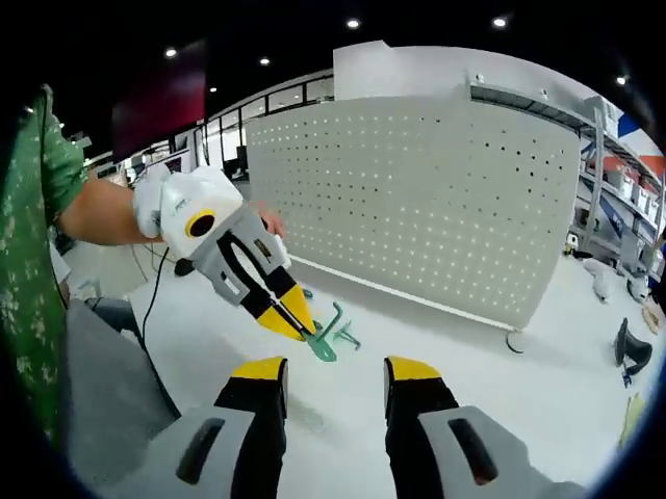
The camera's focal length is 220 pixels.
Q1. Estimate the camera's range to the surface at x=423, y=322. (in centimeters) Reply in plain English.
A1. The depth of the surface at x=423, y=322 is 36.1 cm.

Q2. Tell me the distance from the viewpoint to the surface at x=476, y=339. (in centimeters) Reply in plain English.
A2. In this image, the depth of the surface at x=476, y=339 is roughly 31.1 cm.

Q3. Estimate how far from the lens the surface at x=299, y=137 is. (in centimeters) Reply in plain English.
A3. The z-distance from the camera to the surface at x=299, y=137 is 40.6 cm.

